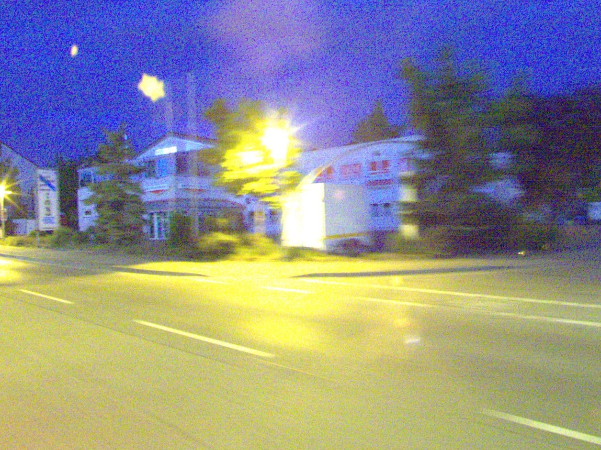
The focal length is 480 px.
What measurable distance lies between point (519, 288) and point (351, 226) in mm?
8126

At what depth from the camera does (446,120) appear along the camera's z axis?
1440 centimetres

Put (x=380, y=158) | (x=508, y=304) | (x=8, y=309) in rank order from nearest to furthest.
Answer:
(x=508, y=304)
(x=8, y=309)
(x=380, y=158)

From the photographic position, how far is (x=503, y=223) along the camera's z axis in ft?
50.3

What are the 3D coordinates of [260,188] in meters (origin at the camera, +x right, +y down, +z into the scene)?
(-1.36, -1.22, 16.68)

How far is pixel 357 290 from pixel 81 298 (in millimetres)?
5818

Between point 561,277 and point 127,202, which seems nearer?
point 561,277

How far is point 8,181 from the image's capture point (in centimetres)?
5848

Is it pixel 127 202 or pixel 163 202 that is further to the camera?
pixel 163 202

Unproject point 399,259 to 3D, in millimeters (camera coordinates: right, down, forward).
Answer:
(3096, 1058, 14671)

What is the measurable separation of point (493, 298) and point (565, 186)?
43.4 feet

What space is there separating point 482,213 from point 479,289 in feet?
20.3

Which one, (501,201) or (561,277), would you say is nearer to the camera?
(561,277)

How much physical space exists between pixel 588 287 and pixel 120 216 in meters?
20.5

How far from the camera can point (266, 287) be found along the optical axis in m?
11.4

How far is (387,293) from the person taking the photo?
31.6 feet

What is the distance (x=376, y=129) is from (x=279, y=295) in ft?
206

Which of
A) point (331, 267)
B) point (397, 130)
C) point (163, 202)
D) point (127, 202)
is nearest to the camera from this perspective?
point (331, 267)

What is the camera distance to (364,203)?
57.8 ft

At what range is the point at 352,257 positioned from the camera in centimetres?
1543

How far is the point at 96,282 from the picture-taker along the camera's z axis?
43.2 feet

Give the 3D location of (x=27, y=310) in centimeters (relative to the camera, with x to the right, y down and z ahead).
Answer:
(-493, 151, 905)

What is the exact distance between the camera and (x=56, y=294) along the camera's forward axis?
10958 mm
